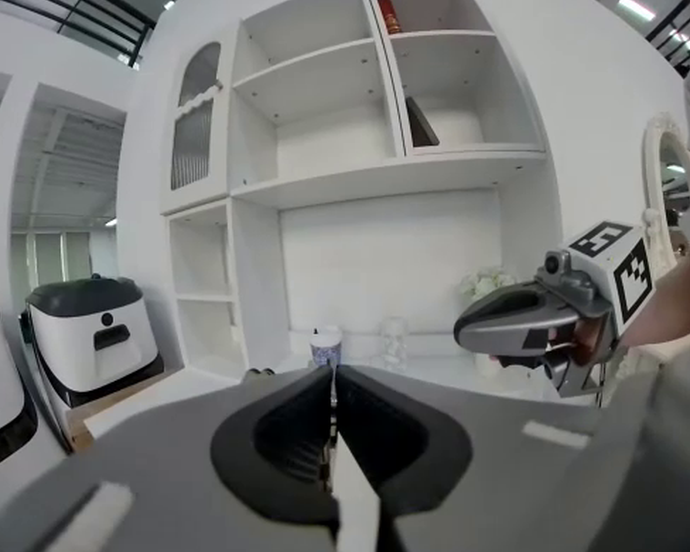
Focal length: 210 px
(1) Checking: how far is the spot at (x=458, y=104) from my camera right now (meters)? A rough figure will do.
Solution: Relative to the camera, the spot at (x=458, y=104) sits at a depth of 0.51 meters.
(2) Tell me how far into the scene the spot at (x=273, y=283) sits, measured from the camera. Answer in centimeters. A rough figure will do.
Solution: The spot at (x=273, y=283) has a depth from the camera of 65 centimeters.
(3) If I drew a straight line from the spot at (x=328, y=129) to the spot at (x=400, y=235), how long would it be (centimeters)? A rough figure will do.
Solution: As the crow flies, the spot at (x=328, y=129) to the spot at (x=400, y=235) is 42 centimeters.
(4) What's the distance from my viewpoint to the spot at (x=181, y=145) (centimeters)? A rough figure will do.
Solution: The spot at (x=181, y=145) is at a depth of 46 centimeters.
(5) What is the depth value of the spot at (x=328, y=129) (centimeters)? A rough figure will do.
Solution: The spot at (x=328, y=129) appears at a camera distance of 61 centimeters.
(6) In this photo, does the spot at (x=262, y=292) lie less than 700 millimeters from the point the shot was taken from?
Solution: Yes
